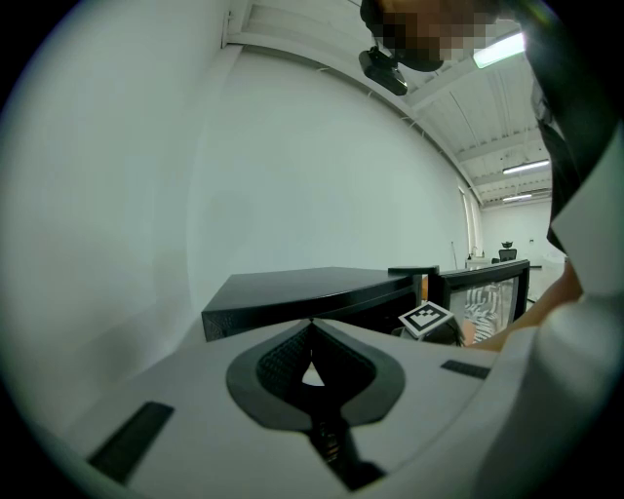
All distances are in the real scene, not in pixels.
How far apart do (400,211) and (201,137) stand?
4.386 ft

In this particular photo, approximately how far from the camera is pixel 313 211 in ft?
2.316

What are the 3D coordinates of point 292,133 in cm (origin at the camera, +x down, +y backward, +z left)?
(-64.0, -68.3, 11.2)

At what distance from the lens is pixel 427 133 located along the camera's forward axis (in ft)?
4.828

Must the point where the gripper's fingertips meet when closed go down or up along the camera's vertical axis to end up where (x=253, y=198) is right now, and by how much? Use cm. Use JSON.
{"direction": "up", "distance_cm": 27.0}

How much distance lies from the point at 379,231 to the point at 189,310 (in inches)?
42.48

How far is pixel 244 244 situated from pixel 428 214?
1.690 metres

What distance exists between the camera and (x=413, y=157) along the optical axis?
1.286 meters

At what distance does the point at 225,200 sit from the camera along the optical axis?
53.3 cm

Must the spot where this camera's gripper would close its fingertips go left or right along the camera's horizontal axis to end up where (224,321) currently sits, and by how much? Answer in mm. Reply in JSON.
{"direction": "left", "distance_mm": 93}

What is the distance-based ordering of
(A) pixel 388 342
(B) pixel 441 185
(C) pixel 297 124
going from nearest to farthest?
(A) pixel 388 342
(C) pixel 297 124
(B) pixel 441 185

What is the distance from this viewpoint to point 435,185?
1.484 m

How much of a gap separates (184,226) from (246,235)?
24.6 cm

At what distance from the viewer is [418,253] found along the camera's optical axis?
1.134 m

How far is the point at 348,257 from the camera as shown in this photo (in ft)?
2.561

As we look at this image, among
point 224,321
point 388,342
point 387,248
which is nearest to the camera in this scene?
point 388,342

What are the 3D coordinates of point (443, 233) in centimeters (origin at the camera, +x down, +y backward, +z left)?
(-19.2, -145.9, -160.8)

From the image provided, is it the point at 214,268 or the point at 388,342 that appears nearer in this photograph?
the point at 388,342

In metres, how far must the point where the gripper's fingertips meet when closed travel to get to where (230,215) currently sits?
0.577

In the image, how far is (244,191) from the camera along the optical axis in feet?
1.863

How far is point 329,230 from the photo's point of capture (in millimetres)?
737

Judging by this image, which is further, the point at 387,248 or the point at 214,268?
the point at 387,248

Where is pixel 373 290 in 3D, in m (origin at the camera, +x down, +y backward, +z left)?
(0.064, -0.209, -0.093)

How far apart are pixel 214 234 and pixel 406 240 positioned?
4.077ft

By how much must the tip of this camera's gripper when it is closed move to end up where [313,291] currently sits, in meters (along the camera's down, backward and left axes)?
(0.004, -0.082, 0.007)

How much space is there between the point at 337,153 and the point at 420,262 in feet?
3.717

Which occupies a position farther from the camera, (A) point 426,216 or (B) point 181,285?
(A) point 426,216
